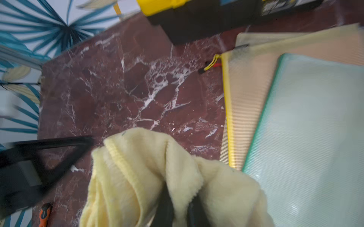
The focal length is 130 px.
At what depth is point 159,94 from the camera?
0.376 meters

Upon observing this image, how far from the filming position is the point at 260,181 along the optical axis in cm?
26.2

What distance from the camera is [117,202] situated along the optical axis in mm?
69

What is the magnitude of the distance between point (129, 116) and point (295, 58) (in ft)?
1.442

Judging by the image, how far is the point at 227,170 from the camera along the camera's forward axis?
91 mm

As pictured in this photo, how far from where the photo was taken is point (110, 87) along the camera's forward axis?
44.7 centimetres

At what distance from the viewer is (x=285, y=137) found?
10.16 inches

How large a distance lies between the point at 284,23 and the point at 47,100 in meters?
0.885

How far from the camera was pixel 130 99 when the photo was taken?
1.341 ft

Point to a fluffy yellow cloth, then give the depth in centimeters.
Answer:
(150, 172), 7.8 centimeters

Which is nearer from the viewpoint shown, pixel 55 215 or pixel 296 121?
pixel 296 121

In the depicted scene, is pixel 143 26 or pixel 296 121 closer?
pixel 296 121

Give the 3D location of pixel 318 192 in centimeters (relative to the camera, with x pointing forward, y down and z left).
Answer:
(23.1, 13.6, -25.4)

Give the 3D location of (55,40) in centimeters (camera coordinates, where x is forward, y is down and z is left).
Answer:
(53.7, -28.4, 52.1)

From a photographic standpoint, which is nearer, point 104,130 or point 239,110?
point 239,110

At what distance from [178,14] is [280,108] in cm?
27.9

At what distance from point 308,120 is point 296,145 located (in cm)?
5.0

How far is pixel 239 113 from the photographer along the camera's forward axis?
11.58 inches
